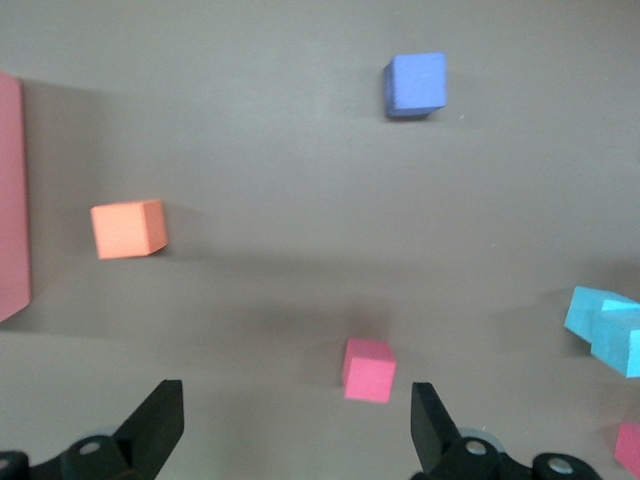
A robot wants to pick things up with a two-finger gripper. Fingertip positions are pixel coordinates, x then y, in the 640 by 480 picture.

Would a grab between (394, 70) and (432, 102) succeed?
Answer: No

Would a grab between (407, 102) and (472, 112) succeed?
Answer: No

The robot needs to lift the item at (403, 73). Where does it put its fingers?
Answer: [[378, 89], [448, 84]]

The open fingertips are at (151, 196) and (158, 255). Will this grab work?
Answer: Yes

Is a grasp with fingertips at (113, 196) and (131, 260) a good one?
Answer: Yes

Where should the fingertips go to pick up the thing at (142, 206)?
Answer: [[106, 200], [155, 256]]

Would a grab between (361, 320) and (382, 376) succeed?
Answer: No

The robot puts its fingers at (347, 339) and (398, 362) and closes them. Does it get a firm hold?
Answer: Yes

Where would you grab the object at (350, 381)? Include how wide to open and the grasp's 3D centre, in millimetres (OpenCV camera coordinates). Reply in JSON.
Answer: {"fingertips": [[333, 374], [397, 366]], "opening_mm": 89, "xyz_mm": [59, 174, 534]}

